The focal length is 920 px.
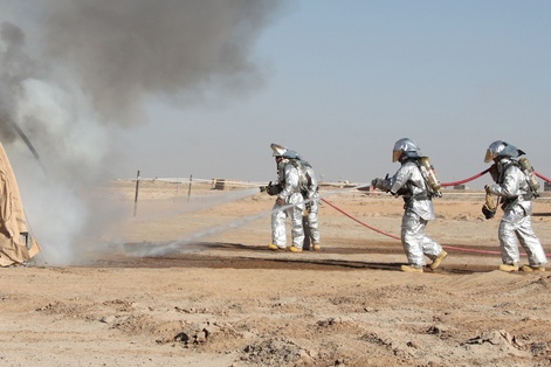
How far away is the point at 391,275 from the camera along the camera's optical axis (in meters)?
12.4

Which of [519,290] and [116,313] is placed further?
[519,290]

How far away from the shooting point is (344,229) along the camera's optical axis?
24221mm

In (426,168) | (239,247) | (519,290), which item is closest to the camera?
(519,290)

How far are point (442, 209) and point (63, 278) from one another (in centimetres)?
2876

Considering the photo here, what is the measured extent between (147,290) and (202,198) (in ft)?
53.9

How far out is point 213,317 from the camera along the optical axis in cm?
848

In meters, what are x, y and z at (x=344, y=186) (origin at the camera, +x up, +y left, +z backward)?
(-0.05, -1.21, -16.11)

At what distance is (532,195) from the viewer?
12.5m

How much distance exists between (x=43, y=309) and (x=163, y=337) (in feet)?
5.92

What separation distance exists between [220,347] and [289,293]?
3230mm

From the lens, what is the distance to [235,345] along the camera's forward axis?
7.14 metres

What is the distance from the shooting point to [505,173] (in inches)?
492

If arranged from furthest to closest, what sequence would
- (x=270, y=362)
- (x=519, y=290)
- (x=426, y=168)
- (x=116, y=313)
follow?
(x=426, y=168), (x=519, y=290), (x=116, y=313), (x=270, y=362)

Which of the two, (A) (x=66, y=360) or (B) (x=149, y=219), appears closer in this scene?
(A) (x=66, y=360)

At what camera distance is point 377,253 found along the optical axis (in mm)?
16517

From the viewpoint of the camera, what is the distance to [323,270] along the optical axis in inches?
506

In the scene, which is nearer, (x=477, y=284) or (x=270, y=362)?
(x=270, y=362)

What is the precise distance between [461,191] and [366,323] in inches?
2368

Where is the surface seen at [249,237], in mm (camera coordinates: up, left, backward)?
(-1173, 552, -19887)

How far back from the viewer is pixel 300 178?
16076mm

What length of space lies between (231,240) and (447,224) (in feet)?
31.2

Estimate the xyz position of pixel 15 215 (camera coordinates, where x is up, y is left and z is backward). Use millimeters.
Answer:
(-439, 3526, -12590)
